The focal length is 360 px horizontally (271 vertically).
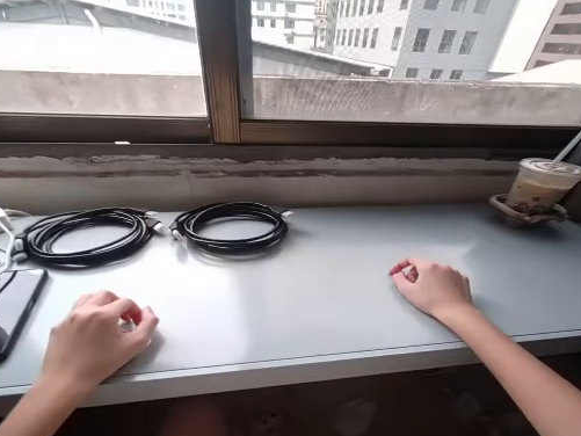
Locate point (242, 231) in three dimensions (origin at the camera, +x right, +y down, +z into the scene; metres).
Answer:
(-0.075, 0.032, 0.578)

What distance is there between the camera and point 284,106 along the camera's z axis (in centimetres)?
202.4

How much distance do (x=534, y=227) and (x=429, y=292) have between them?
1.172 feet

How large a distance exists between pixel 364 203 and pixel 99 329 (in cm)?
49.9

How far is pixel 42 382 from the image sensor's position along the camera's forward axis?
261 millimetres

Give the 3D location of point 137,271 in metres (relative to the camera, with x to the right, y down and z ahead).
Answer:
(-0.209, 0.100, 0.494)

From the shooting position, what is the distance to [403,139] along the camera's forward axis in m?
0.698

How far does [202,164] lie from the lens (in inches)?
24.94

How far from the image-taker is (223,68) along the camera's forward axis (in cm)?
57.0

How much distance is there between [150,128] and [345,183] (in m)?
0.375

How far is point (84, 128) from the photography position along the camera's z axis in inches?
27.67

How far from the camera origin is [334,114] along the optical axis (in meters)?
2.057

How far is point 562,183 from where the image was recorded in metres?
0.575

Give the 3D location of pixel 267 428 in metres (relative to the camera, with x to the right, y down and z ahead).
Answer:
(-0.062, 0.744, 0.852)

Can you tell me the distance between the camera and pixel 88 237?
0.528 meters
